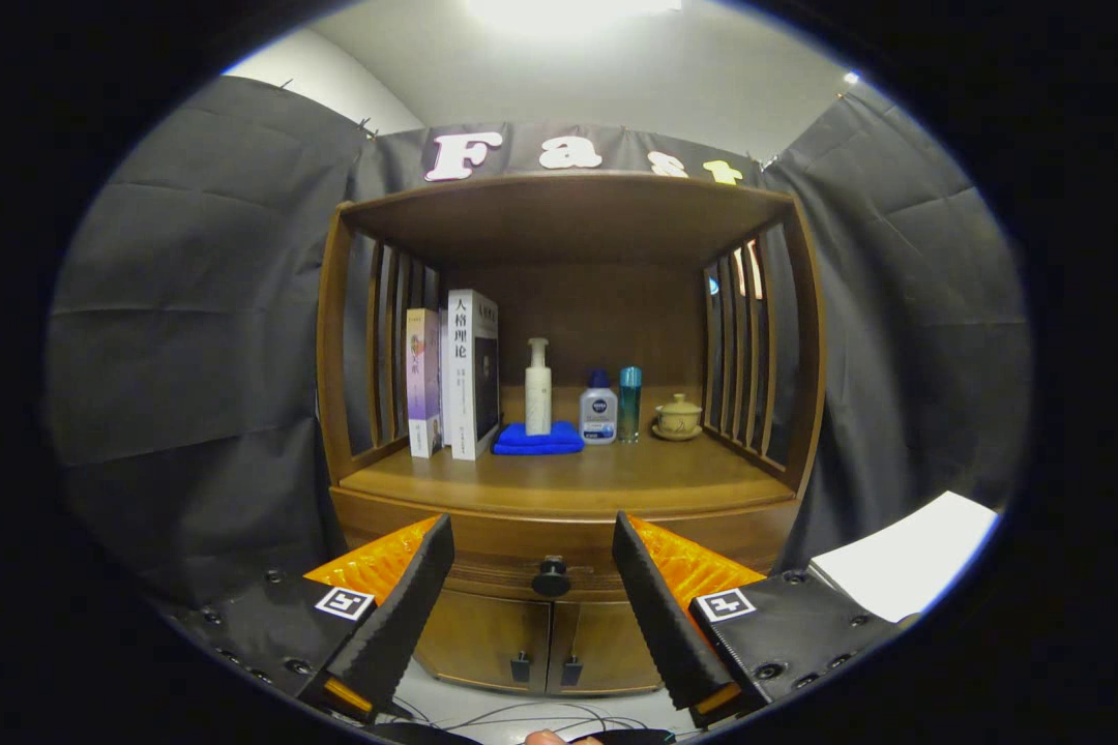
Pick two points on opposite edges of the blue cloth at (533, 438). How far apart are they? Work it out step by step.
Real size ≈ 13.3 cm
Edge pixels: (496, 439), (579, 437)
Apparent size = sqrt((579 - 496)^2 + (439 - 437)^2) = 83 px
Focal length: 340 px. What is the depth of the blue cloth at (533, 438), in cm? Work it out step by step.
Distance = focal length * real size / apparent size = 340 * 13.3 / 83 = 54.5 cm
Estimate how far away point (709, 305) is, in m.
0.593
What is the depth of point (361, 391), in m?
0.820
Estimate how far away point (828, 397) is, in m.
0.790
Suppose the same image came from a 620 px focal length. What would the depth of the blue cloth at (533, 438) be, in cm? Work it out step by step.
Distance = focal length * real size / apparent size = 620 * 13.3 / 83 = 99.3 cm
